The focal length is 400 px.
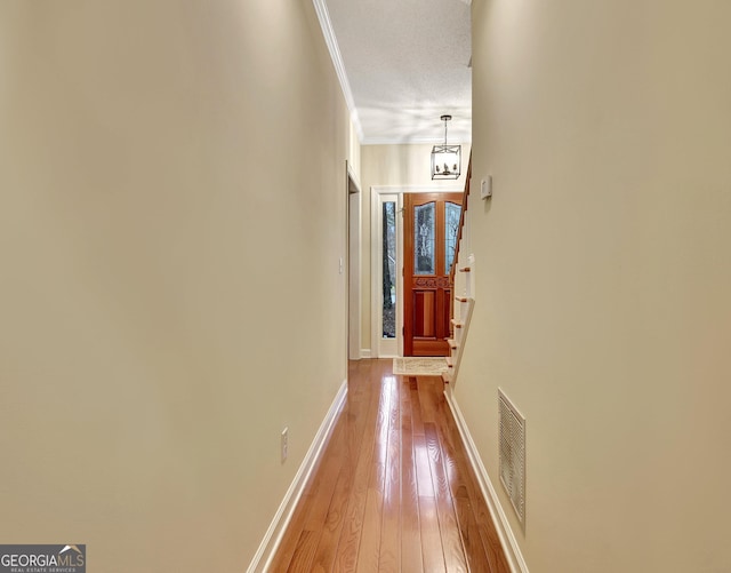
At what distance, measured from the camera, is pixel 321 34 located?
8.34 feet

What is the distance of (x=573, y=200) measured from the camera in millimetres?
998

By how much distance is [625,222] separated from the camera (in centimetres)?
76

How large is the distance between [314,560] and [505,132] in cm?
187

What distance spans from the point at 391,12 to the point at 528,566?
9.54 ft

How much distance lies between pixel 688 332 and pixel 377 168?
457 centimetres

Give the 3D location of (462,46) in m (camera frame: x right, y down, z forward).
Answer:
(0.70, -1.74, 2.92)

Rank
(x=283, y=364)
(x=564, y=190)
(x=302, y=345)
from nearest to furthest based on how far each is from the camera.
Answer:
(x=564, y=190) → (x=283, y=364) → (x=302, y=345)

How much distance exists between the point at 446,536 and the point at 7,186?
5.97ft

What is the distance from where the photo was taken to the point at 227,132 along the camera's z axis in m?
1.17

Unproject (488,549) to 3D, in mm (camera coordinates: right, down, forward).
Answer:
(482, 1032, 1584)

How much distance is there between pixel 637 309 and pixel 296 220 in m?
1.50

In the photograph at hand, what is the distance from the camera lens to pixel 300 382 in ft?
6.56

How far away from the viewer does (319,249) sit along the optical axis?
2480 millimetres

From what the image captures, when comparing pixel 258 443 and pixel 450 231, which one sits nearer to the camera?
pixel 258 443

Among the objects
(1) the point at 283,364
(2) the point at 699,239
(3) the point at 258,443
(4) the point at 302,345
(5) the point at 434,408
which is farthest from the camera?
(5) the point at 434,408

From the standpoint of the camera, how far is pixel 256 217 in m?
1.40

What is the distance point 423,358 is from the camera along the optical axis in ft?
16.1

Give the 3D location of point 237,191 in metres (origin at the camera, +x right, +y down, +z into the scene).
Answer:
(-0.39, -0.29, 1.24)

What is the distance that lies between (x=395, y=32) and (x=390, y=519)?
115 inches

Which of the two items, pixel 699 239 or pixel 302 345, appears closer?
pixel 699 239

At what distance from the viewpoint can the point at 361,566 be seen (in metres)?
1.50

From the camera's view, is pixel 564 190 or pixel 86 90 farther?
pixel 564 190
